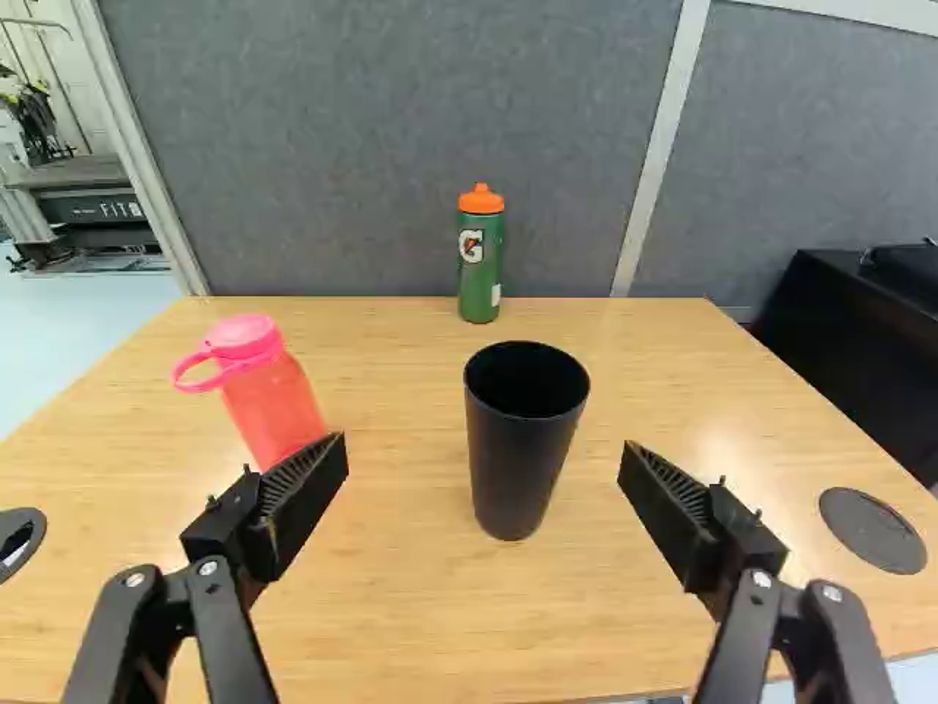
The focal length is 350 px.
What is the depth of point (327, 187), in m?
0.598
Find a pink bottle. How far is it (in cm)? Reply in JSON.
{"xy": [266, 387], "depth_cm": 27.6}
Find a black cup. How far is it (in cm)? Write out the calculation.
Position in the image: (525, 387)
Edge pixels: (526, 342), (526, 536)
Size in pixels = 536 - 342 = 194 px
Physical size ~ 17.1 cm
Depth = focal length * physical size / size in pixels = 350 * 17.1 / 194 = 30.9 cm
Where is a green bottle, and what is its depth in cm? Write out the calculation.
Position in the image: (479, 220)
Edge pixels: (480, 182), (480, 321)
Size in pixels = 321 - 182 = 139 px
Physical size ~ 21.7 cm
Depth = focal length * physical size / size in pixels = 350 * 21.7 / 139 = 54.6 cm
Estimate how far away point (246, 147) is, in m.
0.555
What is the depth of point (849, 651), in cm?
8.3
